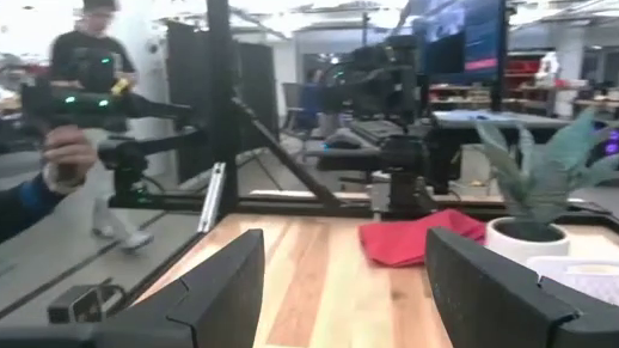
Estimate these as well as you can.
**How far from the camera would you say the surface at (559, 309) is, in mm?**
61 millimeters

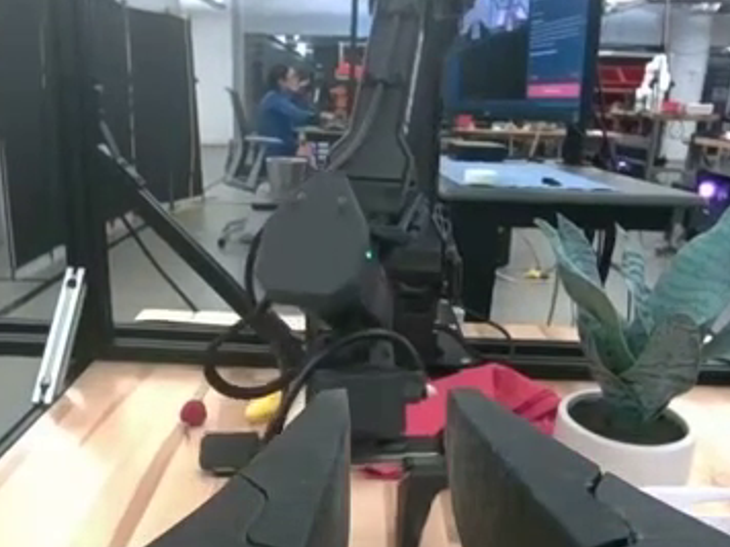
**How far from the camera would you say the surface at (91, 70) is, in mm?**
667 millimeters

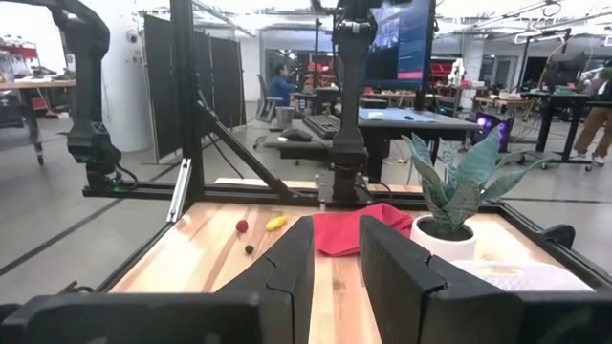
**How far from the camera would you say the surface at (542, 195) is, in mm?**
3274 millimeters

